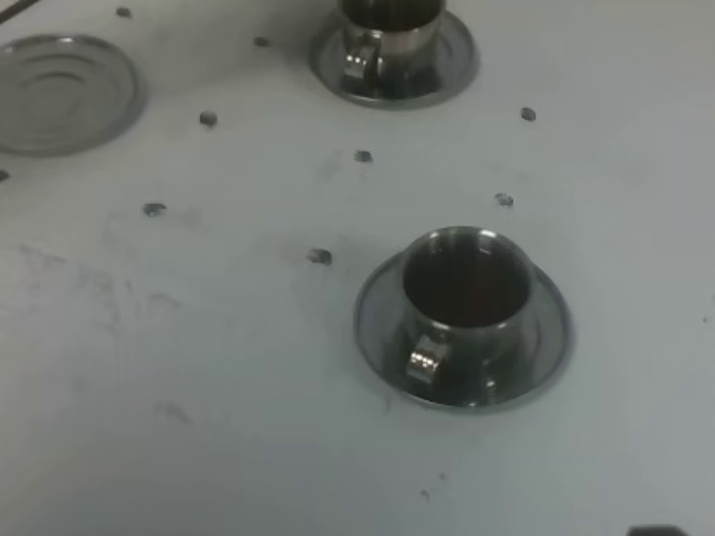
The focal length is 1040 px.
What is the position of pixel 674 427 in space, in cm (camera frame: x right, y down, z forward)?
(13.1, 6.6, 43.0)

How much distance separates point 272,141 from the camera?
556 millimetres

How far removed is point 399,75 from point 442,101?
0.028 m

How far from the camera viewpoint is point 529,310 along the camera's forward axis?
436 mm

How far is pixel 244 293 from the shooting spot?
1.582ft

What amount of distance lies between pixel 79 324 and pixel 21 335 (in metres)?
0.025

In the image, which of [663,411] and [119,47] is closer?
[663,411]

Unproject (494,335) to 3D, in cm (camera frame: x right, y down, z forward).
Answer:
(5.6, 2.7, 42.2)

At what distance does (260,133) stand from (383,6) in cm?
10.1

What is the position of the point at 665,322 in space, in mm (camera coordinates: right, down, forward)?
(138, 25, 469)

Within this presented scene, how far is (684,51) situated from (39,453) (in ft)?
1.367

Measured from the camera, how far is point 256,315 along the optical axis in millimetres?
473

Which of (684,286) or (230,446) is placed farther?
(684,286)

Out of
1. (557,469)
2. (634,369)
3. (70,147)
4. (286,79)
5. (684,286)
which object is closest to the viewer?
(557,469)

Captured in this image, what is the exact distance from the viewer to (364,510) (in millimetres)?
403

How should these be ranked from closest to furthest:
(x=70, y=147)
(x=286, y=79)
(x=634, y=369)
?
(x=634, y=369) → (x=70, y=147) → (x=286, y=79)

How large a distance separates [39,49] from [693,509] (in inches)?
16.70

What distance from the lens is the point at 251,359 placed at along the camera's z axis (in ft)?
1.495

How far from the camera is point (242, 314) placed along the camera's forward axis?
0.474m

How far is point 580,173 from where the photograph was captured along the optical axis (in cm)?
53.9

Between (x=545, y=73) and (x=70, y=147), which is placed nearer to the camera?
(x=70, y=147)

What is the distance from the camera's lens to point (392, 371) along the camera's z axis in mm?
442

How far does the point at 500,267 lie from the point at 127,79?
9.95 inches
